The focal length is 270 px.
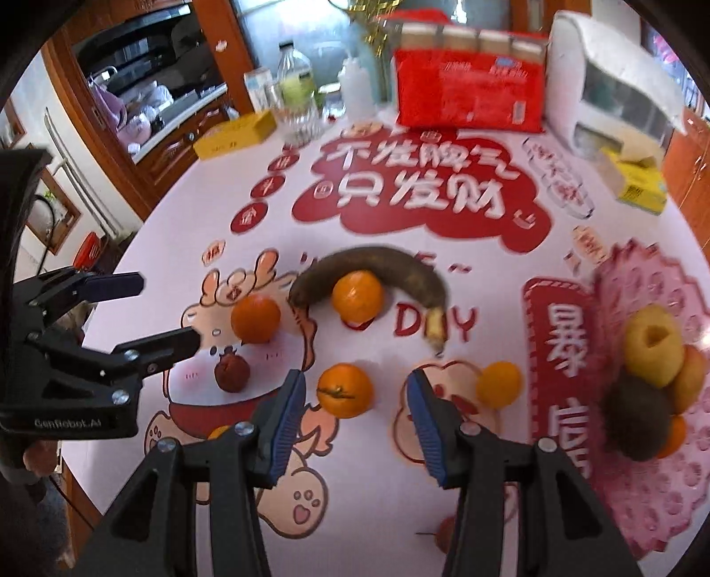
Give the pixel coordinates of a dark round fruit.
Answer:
(639, 426)

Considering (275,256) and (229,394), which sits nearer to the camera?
(229,394)

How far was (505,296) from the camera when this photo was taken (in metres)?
0.219

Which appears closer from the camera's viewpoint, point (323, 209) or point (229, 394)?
point (229, 394)

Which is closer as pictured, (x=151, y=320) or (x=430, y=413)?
(x=430, y=413)

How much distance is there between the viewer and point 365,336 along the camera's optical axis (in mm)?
223

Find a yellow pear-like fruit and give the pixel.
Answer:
[652,346]

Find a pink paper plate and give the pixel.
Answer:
[644, 497]

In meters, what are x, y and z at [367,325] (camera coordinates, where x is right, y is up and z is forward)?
(0.009, -0.017, 0.228)

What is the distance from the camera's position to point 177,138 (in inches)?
40.29

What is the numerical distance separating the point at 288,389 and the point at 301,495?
0.419 feet

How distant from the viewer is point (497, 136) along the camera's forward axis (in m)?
0.360

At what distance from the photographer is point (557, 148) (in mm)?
332

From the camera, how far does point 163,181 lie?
1.027m

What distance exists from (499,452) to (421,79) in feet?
1.530

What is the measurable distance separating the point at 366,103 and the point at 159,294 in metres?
0.493

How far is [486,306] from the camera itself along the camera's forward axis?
0.217 meters

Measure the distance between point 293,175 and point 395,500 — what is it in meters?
0.414

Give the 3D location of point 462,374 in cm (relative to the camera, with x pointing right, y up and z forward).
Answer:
(8.2, -5.3, 19.3)

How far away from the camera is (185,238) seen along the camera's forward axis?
0.345 m
